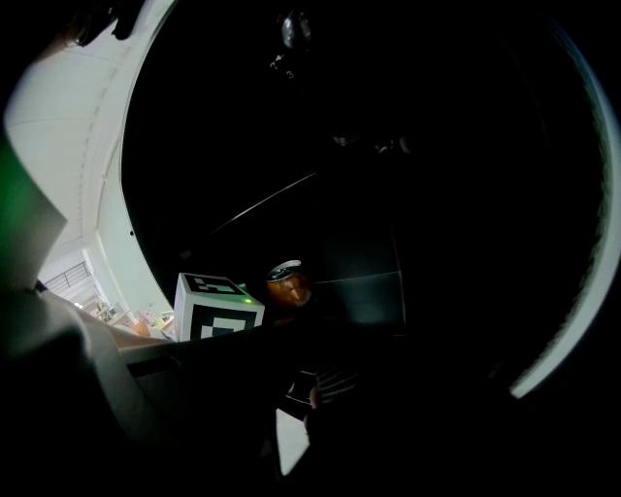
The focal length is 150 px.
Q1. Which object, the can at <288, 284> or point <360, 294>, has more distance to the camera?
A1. point <360, 294>

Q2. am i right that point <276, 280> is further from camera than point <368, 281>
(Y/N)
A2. N

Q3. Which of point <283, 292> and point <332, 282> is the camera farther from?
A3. point <332, 282>

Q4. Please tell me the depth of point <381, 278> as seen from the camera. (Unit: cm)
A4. 30.7

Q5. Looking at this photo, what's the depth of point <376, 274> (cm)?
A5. 30.8

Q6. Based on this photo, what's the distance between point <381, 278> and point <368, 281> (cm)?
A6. 3.2

